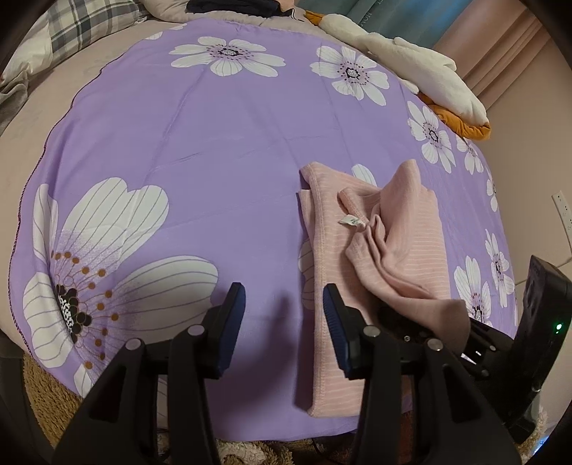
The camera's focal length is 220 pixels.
Estimate depth: the purple sheet at pixel (200,150). -> 19.9 centimetres
How far does the pink garment at pixel (404,246) lie from the point of view of this shot? -> 18.0 centimetres
For this photo, is the spot at pixel (120,207) or the spot at pixel (418,276) closer to the camera? -> The spot at pixel (120,207)
For this image, determine the depth of the spot at pixel (240,114). -> 24.6 centimetres
delta depth the spot at pixel (215,90) vs the spot at pixel (303,284)? -> 7.3 centimetres
